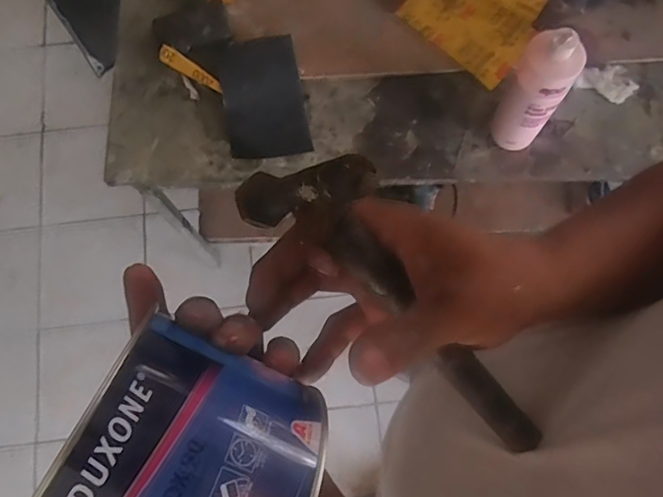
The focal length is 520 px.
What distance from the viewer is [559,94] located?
28.37 inches

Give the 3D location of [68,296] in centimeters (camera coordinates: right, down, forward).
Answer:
(-77.1, 14.1, 155.1)

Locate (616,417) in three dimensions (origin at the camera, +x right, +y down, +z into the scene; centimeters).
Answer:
(13.9, 8.2, 24.4)

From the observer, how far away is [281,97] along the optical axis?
0.95 meters

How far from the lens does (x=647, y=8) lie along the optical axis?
974 millimetres

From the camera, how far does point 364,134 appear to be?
92.0cm

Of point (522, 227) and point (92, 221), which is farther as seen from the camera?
point (92, 221)

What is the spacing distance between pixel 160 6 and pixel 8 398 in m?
1.16

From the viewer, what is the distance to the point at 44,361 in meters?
1.52

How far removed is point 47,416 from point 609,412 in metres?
1.60

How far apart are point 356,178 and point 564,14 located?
1001 mm

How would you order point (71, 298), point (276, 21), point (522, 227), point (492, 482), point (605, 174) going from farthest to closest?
point (71, 298), point (522, 227), point (276, 21), point (605, 174), point (492, 482)

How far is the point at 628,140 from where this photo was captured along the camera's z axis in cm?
90.4

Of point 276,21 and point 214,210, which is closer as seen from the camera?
point 276,21

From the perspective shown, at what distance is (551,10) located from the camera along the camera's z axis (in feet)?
3.25

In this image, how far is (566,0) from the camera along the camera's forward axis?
0.99m

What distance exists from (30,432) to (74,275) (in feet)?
1.47

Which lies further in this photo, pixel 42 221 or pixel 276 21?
pixel 42 221

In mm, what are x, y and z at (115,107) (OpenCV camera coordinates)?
(-401, -262, 982)

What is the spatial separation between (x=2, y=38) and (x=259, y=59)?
133.8cm

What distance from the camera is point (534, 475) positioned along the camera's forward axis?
0.901ft

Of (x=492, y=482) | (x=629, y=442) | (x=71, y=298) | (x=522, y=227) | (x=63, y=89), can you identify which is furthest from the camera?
(x=63, y=89)

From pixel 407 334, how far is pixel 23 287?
5.293ft
